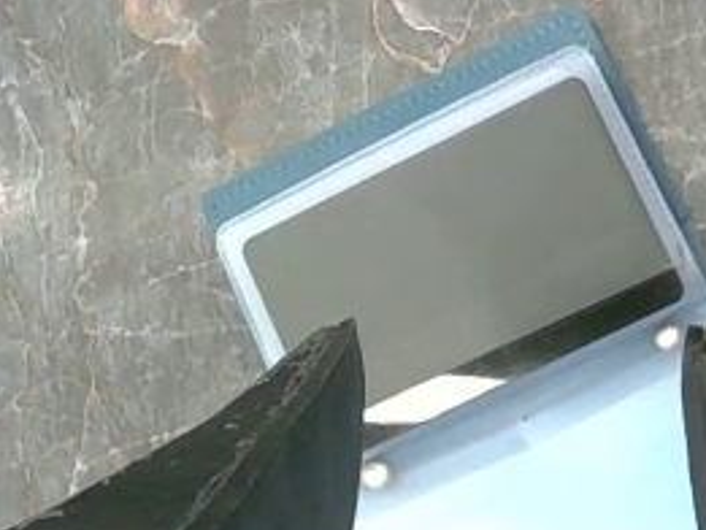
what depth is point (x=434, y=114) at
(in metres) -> The z-distance from the camera to point (x=434, y=114) is 0.260 metres.
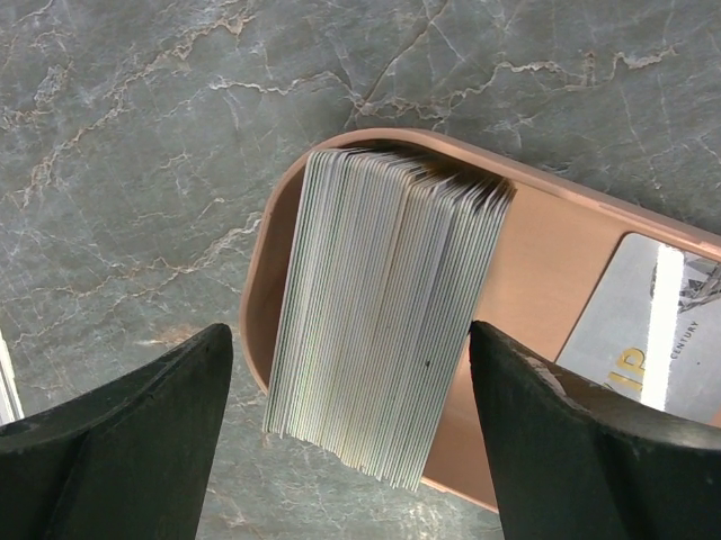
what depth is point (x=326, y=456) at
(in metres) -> The z-distance from the camera to point (x=326, y=456) is 0.217 metres.
